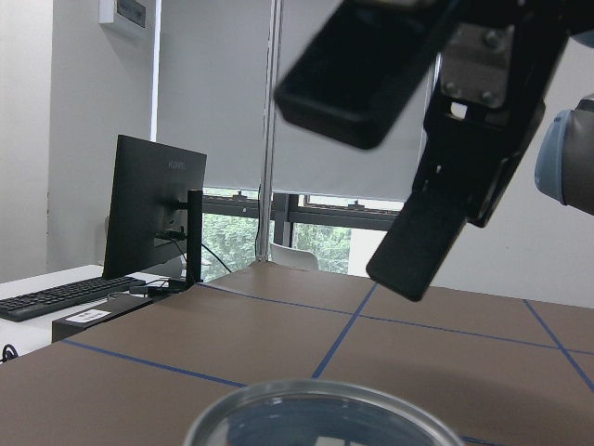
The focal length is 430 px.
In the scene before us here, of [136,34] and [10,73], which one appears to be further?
[136,34]

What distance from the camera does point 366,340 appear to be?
0.787 m

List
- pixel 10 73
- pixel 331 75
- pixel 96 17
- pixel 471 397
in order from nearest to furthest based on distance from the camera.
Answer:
pixel 331 75, pixel 471 397, pixel 10 73, pixel 96 17

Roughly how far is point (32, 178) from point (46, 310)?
4.373 feet

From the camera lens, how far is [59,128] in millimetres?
2147

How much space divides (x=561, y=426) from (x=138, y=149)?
92.8 cm

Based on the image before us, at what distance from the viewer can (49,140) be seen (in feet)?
6.873

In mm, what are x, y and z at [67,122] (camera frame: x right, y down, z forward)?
(-1165, -521, 2182)

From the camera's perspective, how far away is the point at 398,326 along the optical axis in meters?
0.879

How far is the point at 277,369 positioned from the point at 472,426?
27.1 cm

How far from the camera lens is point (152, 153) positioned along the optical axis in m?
1.046

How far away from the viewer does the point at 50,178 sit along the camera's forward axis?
2123 mm

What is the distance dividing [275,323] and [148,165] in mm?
497

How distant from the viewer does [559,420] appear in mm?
556

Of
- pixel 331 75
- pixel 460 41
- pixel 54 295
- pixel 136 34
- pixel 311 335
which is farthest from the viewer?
pixel 136 34

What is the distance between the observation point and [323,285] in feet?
3.818

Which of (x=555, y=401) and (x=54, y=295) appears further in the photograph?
(x=54, y=295)

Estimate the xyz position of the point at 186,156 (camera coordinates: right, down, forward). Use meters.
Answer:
(-0.317, -0.195, 1.230)

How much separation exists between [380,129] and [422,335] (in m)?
0.767

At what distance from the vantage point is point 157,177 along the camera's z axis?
1.081 meters

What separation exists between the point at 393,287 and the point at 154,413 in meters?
0.382

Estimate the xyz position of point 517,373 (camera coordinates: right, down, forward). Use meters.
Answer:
(0.356, 0.239, 0.695)

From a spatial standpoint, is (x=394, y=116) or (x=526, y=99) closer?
(x=394, y=116)
